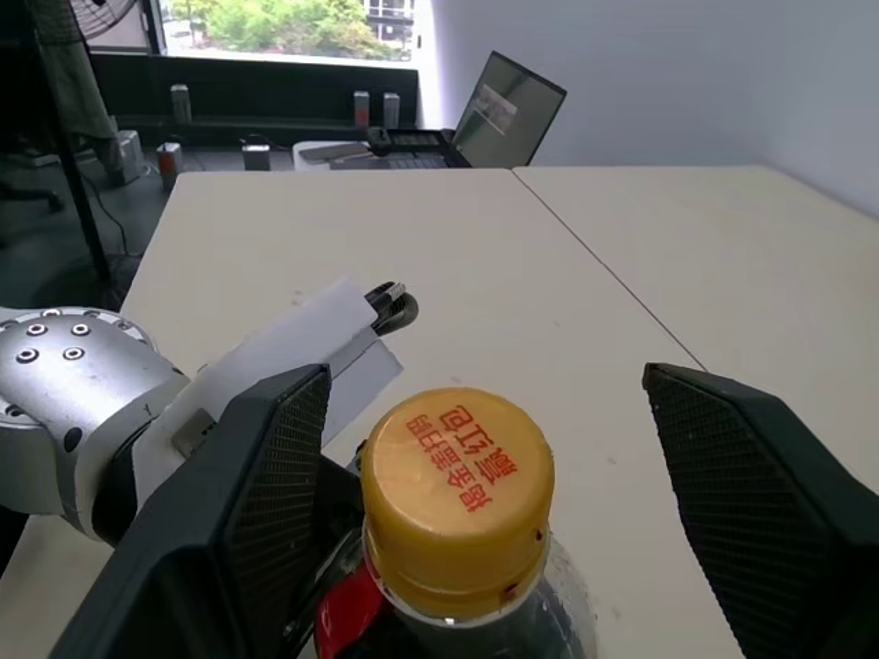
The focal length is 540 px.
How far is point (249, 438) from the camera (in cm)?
7.1
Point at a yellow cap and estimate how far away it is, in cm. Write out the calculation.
Location: (459, 474)
Endpoints: (458, 389), (458, 617)
Size in pixels = 617 - 389 = 228 px
Actual size: about 3.4 cm
Distance from the camera = focal length * actual size / size in pixels = 540 * 3.4 / 228 = 8.1 cm
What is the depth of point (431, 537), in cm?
7.2
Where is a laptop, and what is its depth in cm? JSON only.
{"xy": [511, 110], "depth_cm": 94.3}
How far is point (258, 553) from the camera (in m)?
0.07
